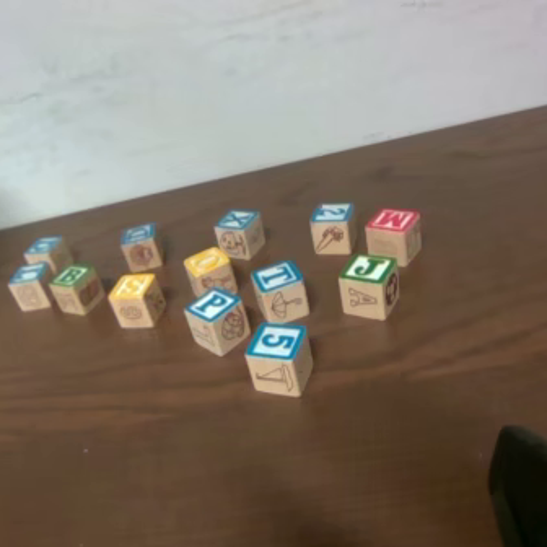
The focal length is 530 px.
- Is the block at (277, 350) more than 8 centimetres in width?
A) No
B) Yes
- A)
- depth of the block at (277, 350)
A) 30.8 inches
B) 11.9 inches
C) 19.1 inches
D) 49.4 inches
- B)
